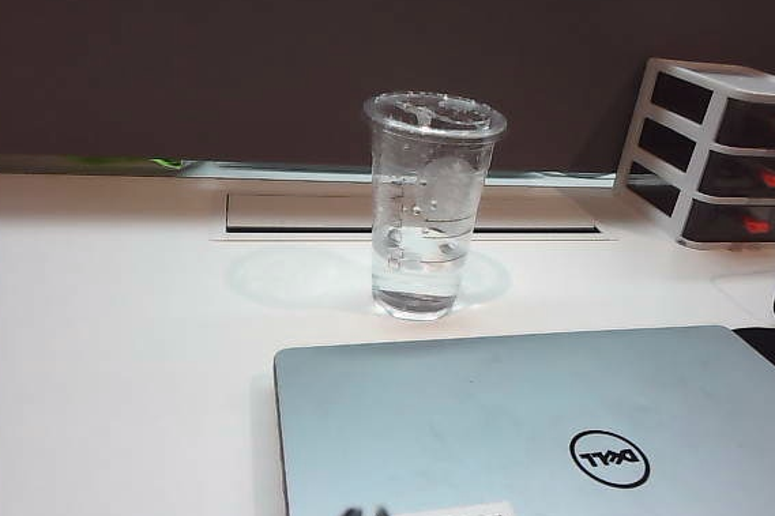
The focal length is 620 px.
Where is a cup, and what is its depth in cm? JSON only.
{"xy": [435, 140], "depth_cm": 37.9}
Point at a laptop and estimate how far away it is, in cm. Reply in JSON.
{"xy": [670, 475], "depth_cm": 31.6}
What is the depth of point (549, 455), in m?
0.32
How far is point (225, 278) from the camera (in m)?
0.48
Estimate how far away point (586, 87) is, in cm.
69.2
